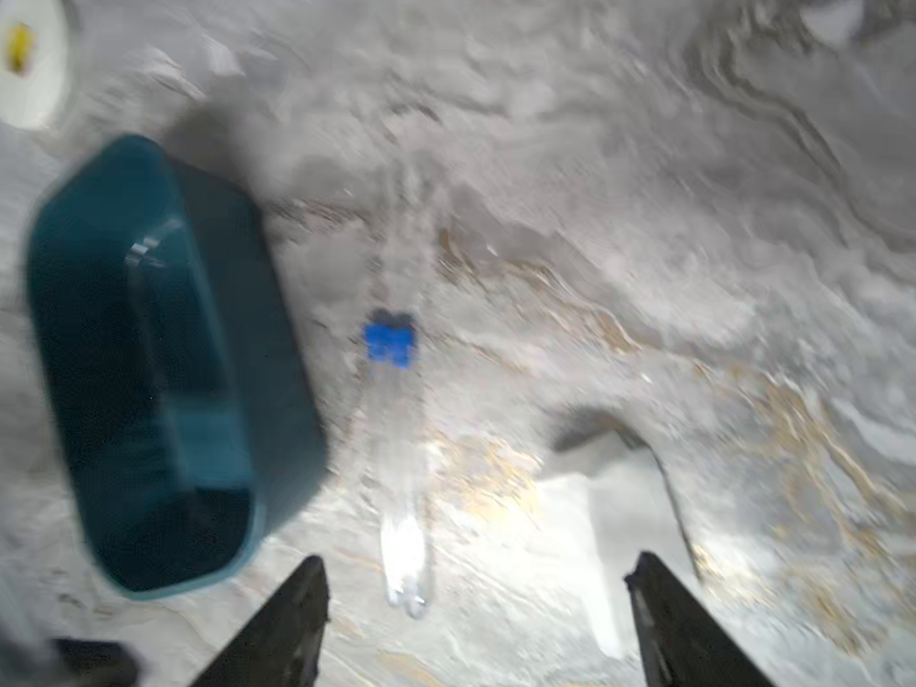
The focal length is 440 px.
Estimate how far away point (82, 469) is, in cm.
29.2
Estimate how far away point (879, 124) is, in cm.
18.4
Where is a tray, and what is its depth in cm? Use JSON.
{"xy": [279, 381], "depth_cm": 26.6}
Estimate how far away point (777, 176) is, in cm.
19.7
